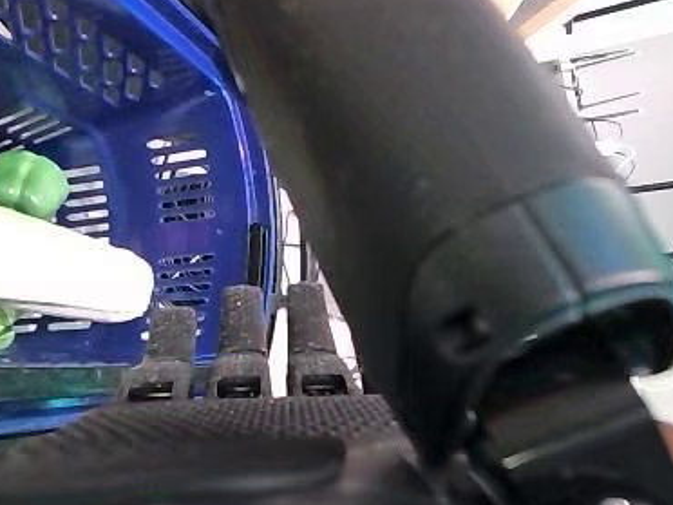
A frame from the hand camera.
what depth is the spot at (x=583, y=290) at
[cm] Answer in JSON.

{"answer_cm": 5.3}

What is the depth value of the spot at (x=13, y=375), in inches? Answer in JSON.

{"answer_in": 10.6}

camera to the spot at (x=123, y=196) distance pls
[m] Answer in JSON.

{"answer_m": 0.532}

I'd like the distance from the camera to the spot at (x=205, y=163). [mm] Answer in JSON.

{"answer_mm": 519}

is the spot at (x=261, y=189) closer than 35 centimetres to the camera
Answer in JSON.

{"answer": false}

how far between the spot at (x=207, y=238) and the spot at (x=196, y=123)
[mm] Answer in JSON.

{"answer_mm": 108}

